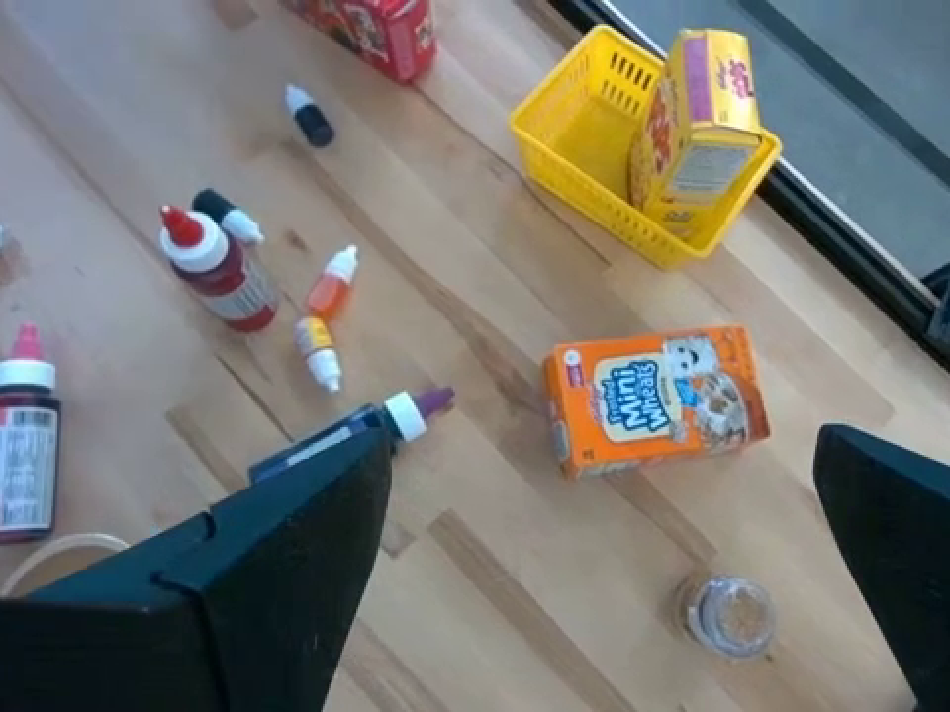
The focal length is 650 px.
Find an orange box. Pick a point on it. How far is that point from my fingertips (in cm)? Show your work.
Where the fingertips would meet: at (621, 459), depth ≈ 10.9 cm
Orange box: at (656, 402), depth ≈ 37.7 cm
Forward = object depth − fingertip depth = 37.7 − 10.9 = 26.8 cm
Right of the fingertips ≈ 4.6 cm
Down from the fingertips ≈ 1.2 cm
Distance = √(forward² + right² + down²) = √(26.8² + 4.6² + 1.2²) = 27.2 cm
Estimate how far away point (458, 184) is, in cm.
45.2
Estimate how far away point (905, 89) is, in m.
1.684
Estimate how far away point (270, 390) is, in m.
0.391
